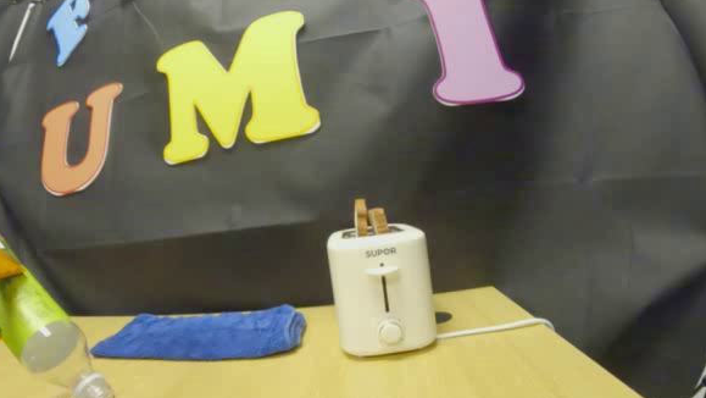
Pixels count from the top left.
<question>If the image were rotated by four quarter turns, would the blue cloth at column 227, row 335 sit on the right or left?</question>
<answer>left</answer>
<question>If the wrist turned the camera away from the blue cloth at column 227, row 335, would it be turning right or left?</question>
<answer>right</answer>
